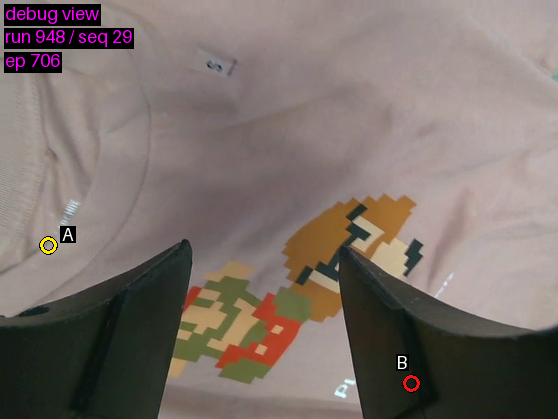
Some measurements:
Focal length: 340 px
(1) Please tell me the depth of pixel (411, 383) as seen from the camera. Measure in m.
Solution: 0.069
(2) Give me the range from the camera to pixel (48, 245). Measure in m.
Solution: 0.176
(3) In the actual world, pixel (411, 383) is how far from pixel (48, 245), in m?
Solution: 0.183
